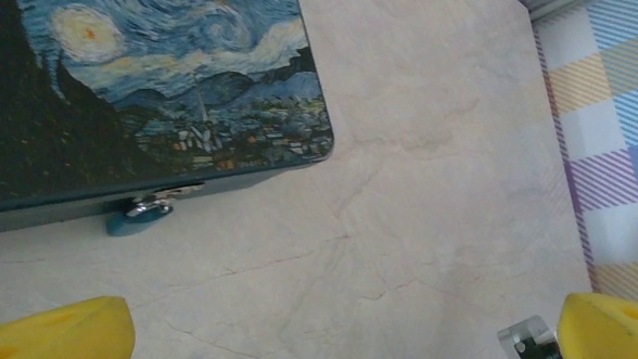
Q1. Where does the glossy painted tin seen at x=153, y=47 sit laterally compared with the fingertips?
A1. 7.7 centimetres left

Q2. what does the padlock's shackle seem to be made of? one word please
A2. metal

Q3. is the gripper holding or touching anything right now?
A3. it doesn't seem to be holding anything, though its right finger is close to a small clear and dark object.

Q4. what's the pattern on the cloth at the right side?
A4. colourful checks with striped squares

Q5. Find: distance between gripper tips and the small blue padlock seen at x=139, y=212.
A5. Approximately 13.4 centimetres

Q6. After a 6.3 centimetres push forward along its pointing axis, is the end effector still shy of the glossy painted tin seen at x=153, y=47? (Y/N)
A6. Y

